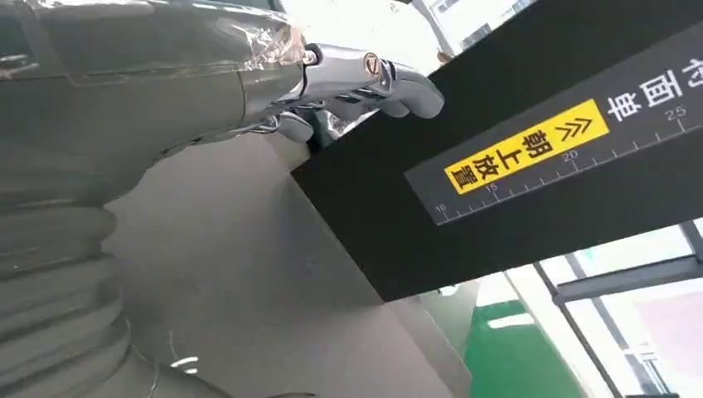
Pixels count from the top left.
The real-world distance between the point at (123,269) and the point at (130,201) is approximately 0.040 m.
The distance between the lens and the point at (652,18) is 0.171 m.
How much farther the point at (338,35) is than the point at (229,148) from the camera: 0.087 m.
From where the picture was taken, the point at (130,201) is about 0.210 m away.
The Euclidean distance from the point at (338,35) to the point at (229,148) measures 0.174 m.
